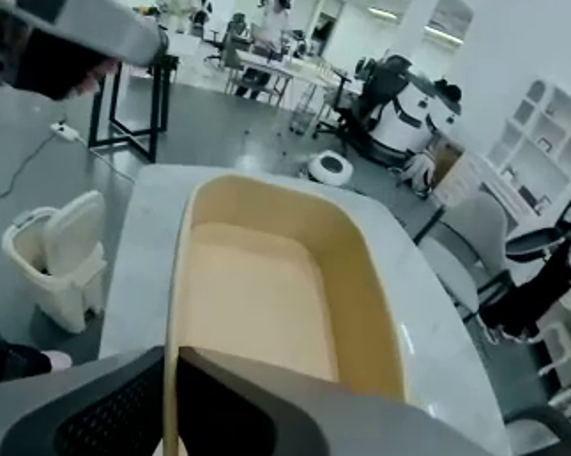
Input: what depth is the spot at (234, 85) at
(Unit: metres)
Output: The spot at (234, 85) sits about 3.277 metres away.
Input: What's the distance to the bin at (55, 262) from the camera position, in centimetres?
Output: Around 42.5 centimetres.
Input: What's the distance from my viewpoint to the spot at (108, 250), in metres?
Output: I'd estimate 0.985 metres.
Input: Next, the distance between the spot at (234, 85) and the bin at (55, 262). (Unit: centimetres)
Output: Close to 346.9 centimetres.
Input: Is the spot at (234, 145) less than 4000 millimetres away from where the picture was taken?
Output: Yes.
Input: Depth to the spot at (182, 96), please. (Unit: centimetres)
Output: It's 244.4 centimetres away.
